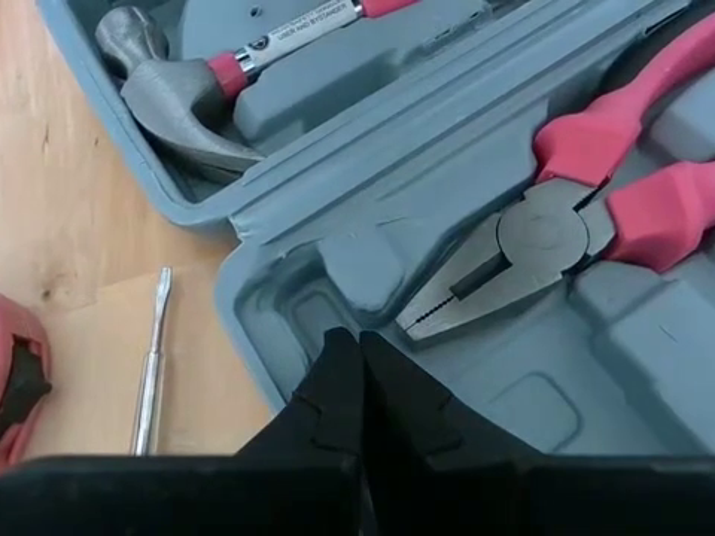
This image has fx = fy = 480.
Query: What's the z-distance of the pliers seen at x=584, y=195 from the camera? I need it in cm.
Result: roughly 11.9 centimetres
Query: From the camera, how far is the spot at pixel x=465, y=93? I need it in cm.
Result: roughly 12.4 centimetres
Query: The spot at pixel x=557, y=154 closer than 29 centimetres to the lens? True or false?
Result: true
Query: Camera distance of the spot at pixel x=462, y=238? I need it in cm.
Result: roughly 11.7 centimetres
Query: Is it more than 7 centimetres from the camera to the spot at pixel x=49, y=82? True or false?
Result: true
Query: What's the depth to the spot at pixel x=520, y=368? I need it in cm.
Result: roughly 11.3 centimetres
